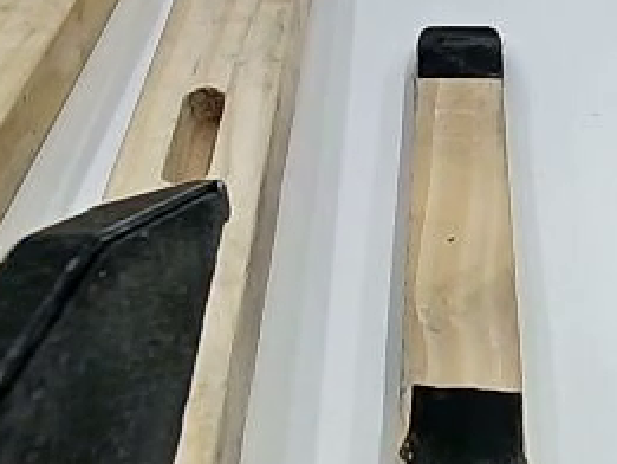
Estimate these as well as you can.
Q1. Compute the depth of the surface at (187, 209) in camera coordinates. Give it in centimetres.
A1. 9.3 centimetres.

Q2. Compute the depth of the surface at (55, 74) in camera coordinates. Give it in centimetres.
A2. 20.9 centimetres.

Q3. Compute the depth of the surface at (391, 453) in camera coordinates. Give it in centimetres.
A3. 15.2 centimetres.

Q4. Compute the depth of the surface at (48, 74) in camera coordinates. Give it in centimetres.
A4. 20.4 centimetres.

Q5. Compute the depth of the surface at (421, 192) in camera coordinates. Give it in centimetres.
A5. 17.1 centimetres.

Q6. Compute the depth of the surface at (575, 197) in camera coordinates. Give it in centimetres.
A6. 18.0 centimetres.

